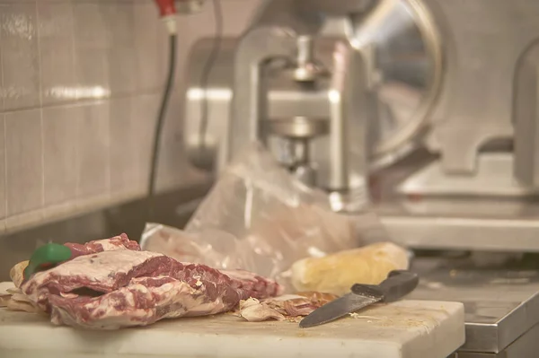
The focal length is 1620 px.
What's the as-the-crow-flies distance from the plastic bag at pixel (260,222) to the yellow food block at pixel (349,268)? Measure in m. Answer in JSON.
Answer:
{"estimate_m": 0.276}
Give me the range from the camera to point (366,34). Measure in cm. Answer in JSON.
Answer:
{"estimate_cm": 330.3}
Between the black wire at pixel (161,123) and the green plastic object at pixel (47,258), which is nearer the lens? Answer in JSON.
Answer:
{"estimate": "green plastic object"}
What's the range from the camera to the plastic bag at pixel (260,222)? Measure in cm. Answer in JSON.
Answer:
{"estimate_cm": 260.2}
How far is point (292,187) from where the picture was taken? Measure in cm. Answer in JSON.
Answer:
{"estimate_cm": 271.0}
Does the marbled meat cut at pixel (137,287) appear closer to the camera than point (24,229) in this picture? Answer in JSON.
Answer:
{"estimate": true}
